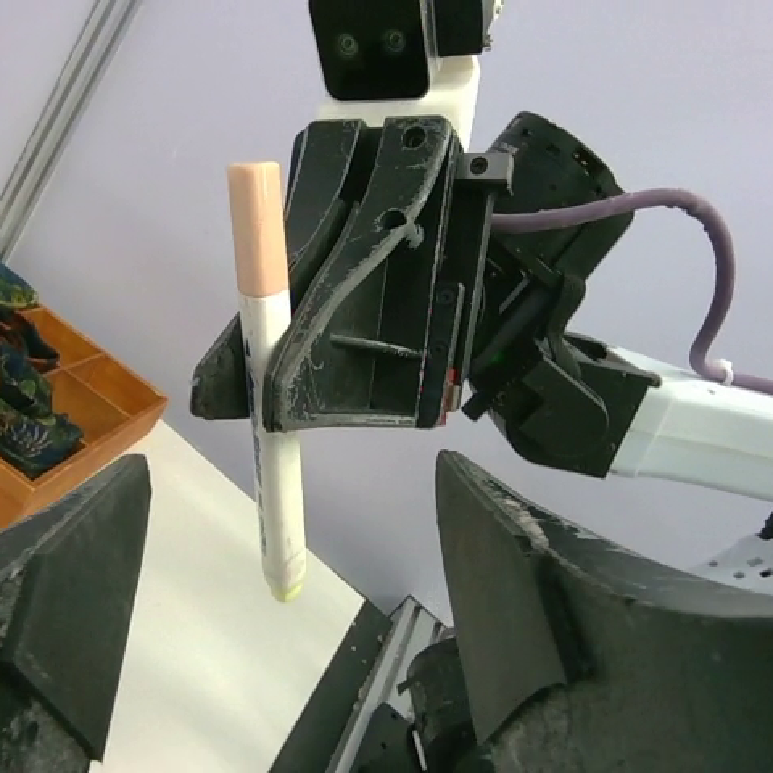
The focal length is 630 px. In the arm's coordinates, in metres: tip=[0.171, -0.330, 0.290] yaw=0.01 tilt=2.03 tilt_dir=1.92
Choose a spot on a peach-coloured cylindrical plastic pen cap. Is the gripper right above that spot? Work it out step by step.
Peach-coloured cylindrical plastic pen cap: pixel (253, 184)
Spot straight below the gripper: below the picture
Error right in the picture ≈ -0.042 m
Error up in the picture ≈ 0.011 m
Picture right, in the arm's axes = (cos(yaw), sin(yaw)) = (cos(0.01), sin(0.01)) = (1.000, 0.010)
Picture up, in the arm's axes = (-sin(yaw), cos(yaw)) = (-0.010, 1.000)
Move = error right × picture right + error up × picture up = -0.042 × (1.000, 0.010) + 0.011 × (-0.010, 1.000) = (-0.042, 0.011) m
Goal = tip + move = (0.171, -0.330) + (-0.042, 0.011) = (0.129, -0.319) m
Distance to move = √((-0.042)² + 0.011²) = 0.043 m
Lined up (within 0.02 m)? 0.043 ≥ 0.02, so no
